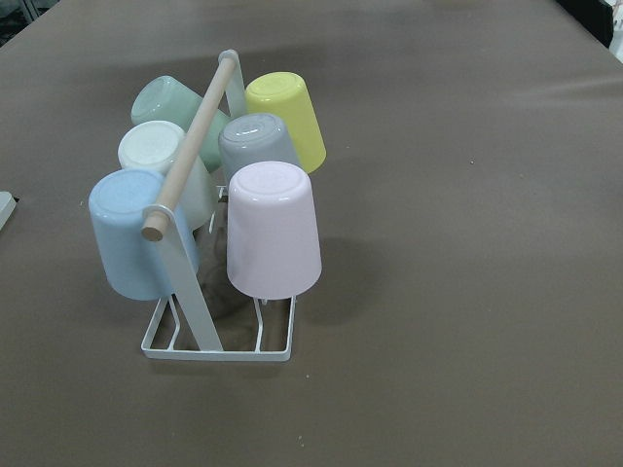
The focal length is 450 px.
Measured from the camera, the closer of the spot at pixel [468, 249] and the spot at pixel [397, 390] is the spot at pixel [397, 390].
Comparing the spot at pixel [473, 313] with the spot at pixel [597, 118], the nearer to the camera is the spot at pixel [473, 313].
The photo places the spot at pixel [605, 300] at a depth of 41 cm.
Between the spot at pixel [531, 117] and the spot at pixel [122, 365], the object deeper in the scene is the spot at pixel [531, 117].
The segment joining the spot at pixel [397, 390] and the spot at pixel [468, 249] has a length of 18 cm.
